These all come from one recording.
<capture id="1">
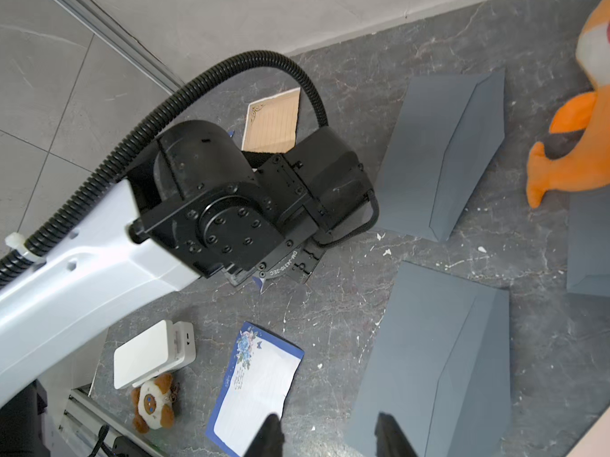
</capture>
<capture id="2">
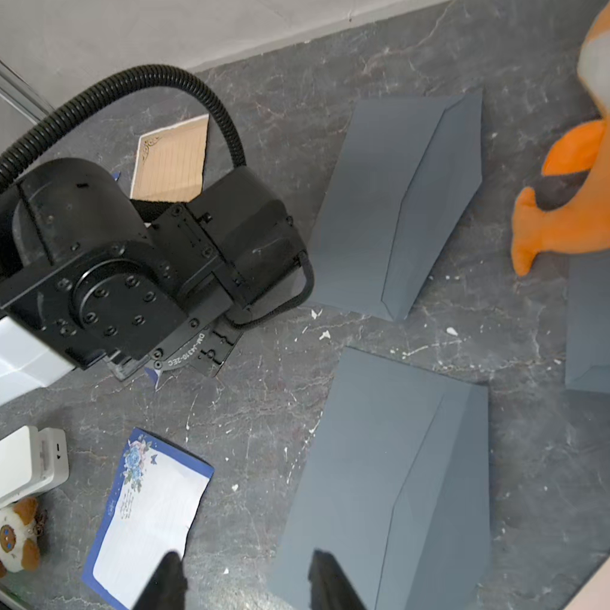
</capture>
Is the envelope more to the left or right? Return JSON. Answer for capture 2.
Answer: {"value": "right"}
